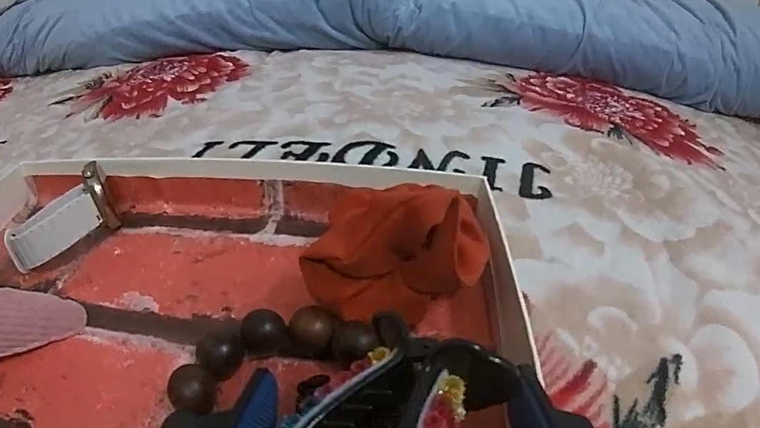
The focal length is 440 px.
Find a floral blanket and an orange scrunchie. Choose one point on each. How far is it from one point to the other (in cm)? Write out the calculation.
Floral blanket: pixel (728, 310), depth ~ 19.8 cm
Orange scrunchie: pixel (406, 246), depth ~ 15.8 cm
Offset in the image plane ~ 19.3 cm
Depth offset = 19.8 - 15.8 = 4.0 cm
Total distance = sqrt(offset in the image plane**2 + depth offset**2) = sqrt(19.3**2 + 4.0**2) = 19.7 cm
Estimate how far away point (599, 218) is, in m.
0.27
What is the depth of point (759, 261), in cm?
23.1
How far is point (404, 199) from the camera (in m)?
0.15
